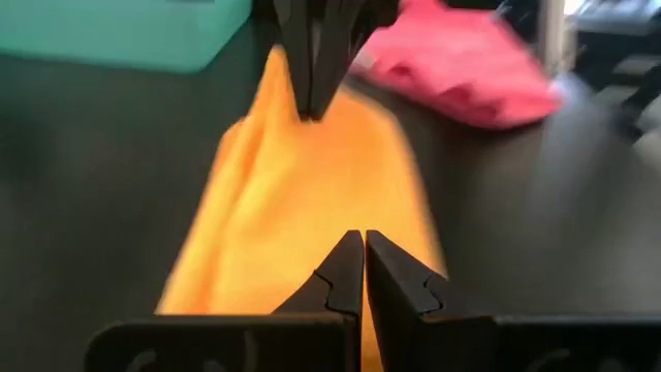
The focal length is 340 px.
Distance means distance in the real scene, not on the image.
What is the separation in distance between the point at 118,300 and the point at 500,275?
0.534 ft

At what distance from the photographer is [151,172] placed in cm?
18.6

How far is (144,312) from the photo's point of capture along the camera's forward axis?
0.423 feet

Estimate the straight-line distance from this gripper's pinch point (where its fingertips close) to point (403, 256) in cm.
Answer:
2.7

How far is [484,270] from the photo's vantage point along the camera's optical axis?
153 mm

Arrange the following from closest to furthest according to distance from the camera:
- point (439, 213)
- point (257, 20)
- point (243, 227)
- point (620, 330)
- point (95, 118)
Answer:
point (620, 330) < point (243, 227) < point (439, 213) < point (95, 118) < point (257, 20)

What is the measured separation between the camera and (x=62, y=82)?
25.1 centimetres

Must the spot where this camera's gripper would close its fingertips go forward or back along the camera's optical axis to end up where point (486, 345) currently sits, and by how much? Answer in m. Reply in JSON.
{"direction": "back", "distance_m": 0.072}

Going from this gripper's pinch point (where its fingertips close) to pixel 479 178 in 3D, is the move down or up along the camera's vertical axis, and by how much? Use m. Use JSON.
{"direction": "up", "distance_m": 0.026}

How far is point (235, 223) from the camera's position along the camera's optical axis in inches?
5.73

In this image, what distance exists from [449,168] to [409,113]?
0.064 meters

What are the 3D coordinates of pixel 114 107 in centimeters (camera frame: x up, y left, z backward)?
(5.7, 15.2, -23.0)

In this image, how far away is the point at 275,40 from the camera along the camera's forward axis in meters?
0.332

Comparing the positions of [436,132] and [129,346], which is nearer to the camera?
[129,346]

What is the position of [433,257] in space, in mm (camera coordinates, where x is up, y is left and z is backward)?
(-32, -46, -155)

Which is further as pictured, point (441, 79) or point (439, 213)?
point (441, 79)

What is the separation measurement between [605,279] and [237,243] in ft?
0.552

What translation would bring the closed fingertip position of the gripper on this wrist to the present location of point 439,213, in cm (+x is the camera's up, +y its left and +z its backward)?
(0.6, -4.6, -6.8)

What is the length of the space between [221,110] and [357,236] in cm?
17.5

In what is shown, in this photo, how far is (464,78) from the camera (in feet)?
0.848

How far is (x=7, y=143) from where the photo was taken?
0.196 metres

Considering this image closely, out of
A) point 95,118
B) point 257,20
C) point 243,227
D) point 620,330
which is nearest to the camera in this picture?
point 620,330

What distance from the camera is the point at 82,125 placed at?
21.3 cm

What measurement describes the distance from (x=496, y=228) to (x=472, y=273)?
3.5 centimetres

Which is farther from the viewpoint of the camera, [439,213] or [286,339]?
[439,213]

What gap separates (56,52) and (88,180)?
0.177 metres

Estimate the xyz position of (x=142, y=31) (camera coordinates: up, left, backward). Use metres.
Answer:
(0.125, 0.151, -0.261)
